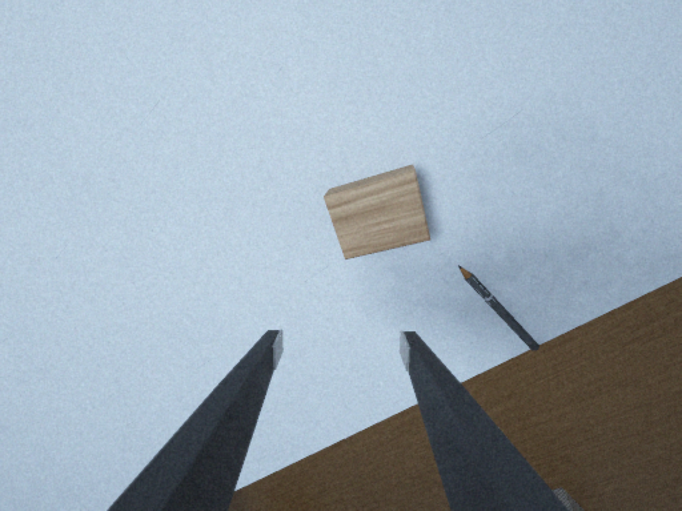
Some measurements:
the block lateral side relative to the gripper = right
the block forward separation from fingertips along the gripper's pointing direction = 84 mm
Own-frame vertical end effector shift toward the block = up
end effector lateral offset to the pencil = right by 137 mm
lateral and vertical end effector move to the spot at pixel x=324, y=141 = left by 14 mm, up by 113 mm
